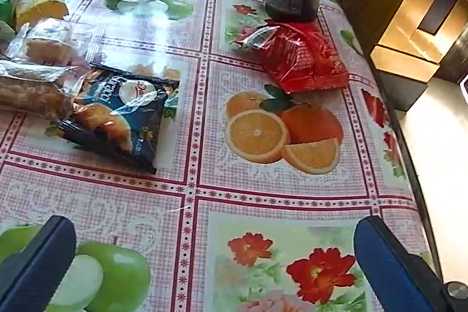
### how wide is the red bag near (295,53), more than 10 cm?
A. No
B. Yes
A.

